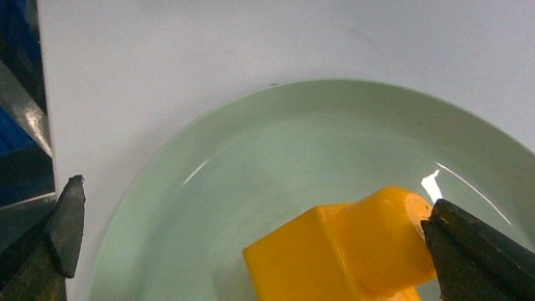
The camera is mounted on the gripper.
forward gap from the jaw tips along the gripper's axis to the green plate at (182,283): 3.0 centimetres
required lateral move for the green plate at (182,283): left
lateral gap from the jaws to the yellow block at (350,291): right: 2.8 centimetres
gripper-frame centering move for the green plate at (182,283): left: 1.9 centimetres; down: 5.9 centimetres
